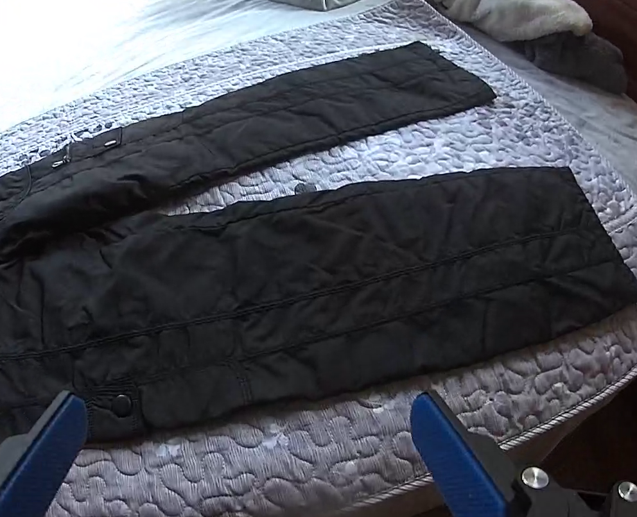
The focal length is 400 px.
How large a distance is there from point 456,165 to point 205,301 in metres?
0.329

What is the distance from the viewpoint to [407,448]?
0.278m

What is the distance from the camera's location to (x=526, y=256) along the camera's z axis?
0.364m

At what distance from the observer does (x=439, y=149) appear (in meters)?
0.469

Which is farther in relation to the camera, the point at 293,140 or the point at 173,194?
the point at 293,140

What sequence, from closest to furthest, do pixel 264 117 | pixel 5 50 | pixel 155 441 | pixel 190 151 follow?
1. pixel 155 441
2. pixel 190 151
3. pixel 264 117
4. pixel 5 50

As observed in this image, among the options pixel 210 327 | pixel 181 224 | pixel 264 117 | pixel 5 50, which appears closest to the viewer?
pixel 210 327

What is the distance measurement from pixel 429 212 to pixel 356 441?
232 millimetres

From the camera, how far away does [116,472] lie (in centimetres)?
24.7

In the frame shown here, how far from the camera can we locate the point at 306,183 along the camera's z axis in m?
0.431

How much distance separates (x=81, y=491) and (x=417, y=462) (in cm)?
27.2

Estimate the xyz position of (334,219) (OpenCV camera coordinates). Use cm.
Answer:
(1.6, -3.9, 38.7)

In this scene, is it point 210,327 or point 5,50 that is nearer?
point 210,327

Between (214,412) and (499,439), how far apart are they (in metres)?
0.240

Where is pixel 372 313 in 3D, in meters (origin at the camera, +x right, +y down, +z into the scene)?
(0.047, 0.046, 0.333)

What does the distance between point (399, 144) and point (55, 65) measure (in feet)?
3.044

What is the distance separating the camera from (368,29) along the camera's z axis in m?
0.713

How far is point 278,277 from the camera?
0.351 metres

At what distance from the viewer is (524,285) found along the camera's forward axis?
34.5 cm

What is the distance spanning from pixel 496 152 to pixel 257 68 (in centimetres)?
41.8

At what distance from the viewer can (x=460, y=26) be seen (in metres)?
0.753

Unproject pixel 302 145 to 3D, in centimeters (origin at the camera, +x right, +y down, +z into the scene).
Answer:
(-1.6, -13.5, 46.0)
